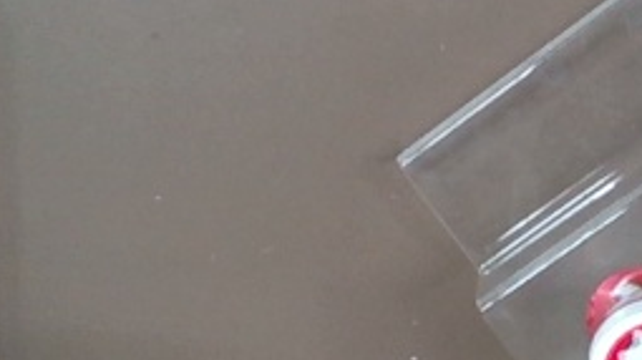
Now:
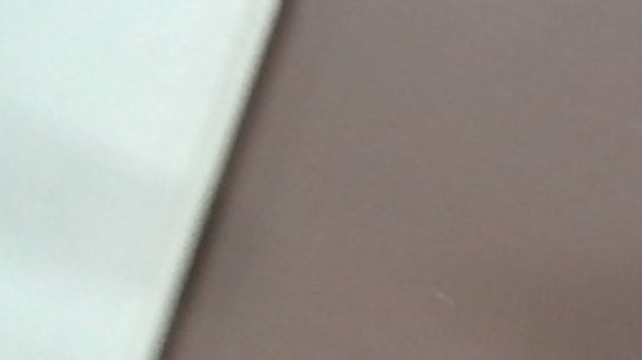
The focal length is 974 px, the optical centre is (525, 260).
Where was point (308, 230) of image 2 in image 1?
[46, 180]
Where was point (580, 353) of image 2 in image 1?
[263, 206]
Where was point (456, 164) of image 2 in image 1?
[127, 99]
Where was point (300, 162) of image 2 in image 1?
[23, 134]
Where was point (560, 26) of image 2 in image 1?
out of view
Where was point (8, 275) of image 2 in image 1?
out of view
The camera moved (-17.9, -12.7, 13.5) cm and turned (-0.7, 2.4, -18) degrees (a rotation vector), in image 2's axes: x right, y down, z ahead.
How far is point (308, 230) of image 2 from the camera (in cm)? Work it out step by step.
In image 1: (46, 180)
Lens distortion: small
Without the rotation = (46, 180) rotated by (0.7, -2.4, 18) degrees = (45, 12)
Shift in x = 45 - 308 = -263 px
Pixels from centre = 45 - 525 = -480 px
Depth = (focal length · move right - pixels from centre · move ahead) / shift = (974 · (-17.9) - (-480) · 13.5) / (-263) = (-17434.6 - (-6480)) / (-263) = -10954.6 / (-263) = 41.7 cm
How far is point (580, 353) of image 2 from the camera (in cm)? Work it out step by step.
In image 1: (263, 206)
Lens distortion: small
Without the rotation = (263, 206) rotated by (0.7, -2.4, 18) degrees = (251, 108)
Shift in x = 251 - 580 = -329 px
Pixels from centre = 251 - 525 = -274 px
Depth = (focal length · move right - pixels from centre · move ahead) / shift = (974 · (-17.9) - (-274) · 13.5) / (-329) = (-17434.6 - (-3699)) / (-329) = -13735.6 / (-329) = 41.7 cm
